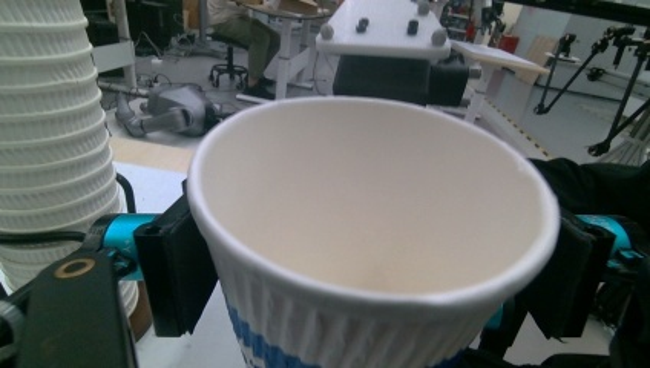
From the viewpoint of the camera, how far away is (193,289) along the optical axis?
0.08 metres

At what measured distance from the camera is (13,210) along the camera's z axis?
0.20 meters

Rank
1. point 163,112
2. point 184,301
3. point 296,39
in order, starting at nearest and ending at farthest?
point 184,301 → point 163,112 → point 296,39

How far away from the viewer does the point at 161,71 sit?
9.955 ft

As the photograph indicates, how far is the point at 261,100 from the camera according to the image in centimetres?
279.0

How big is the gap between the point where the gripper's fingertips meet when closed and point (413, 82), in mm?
64

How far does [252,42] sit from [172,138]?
1.34m

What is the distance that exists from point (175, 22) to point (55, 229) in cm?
440.3

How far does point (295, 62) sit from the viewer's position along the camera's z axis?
2.92 metres

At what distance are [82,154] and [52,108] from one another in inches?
1.28

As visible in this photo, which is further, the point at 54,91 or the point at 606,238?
the point at 54,91

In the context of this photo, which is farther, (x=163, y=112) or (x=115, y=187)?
(x=163, y=112)

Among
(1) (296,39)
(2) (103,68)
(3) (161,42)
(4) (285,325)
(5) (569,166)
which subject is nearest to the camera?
(4) (285,325)

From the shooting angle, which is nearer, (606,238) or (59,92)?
(606,238)

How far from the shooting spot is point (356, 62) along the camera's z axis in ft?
0.49

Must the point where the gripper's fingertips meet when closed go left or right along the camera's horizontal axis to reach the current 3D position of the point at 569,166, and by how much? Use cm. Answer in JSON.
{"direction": "right", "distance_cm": 24.9}

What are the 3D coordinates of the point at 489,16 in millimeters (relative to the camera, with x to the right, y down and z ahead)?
(1268, -1292, 2544)

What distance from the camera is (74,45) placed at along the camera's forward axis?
18.3 cm

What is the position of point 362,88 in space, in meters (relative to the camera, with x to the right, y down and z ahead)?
(0.017, -0.042, 0.147)

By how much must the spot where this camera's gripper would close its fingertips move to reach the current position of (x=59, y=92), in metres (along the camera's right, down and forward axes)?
(-0.156, -0.057, 0.068)

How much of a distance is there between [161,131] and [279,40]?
1488mm

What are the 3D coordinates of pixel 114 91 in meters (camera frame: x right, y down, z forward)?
(-1.516, -0.665, 2.373)

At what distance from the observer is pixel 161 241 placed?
0.237ft

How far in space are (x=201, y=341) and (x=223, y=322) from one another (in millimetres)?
25

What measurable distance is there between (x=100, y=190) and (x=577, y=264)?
257 mm

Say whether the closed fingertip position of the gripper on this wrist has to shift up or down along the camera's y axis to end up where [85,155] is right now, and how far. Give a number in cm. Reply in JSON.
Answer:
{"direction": "up", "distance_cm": 2.5}

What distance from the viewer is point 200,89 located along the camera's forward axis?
85.82 inches
